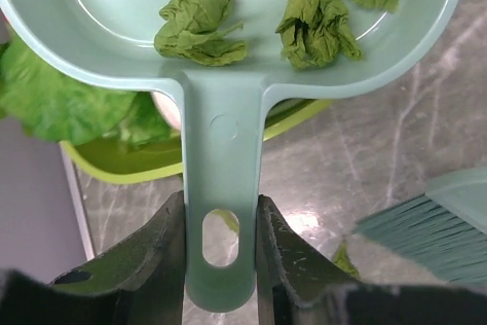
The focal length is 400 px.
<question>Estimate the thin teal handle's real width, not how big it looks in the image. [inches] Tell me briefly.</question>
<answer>About 1.0 inches, judging by the image.</answer>
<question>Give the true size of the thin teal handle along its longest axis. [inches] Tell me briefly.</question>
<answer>It's about 3.3 inches long.</answer>
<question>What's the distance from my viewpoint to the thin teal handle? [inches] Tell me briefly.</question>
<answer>Roughly 5.1 inches.</answer>
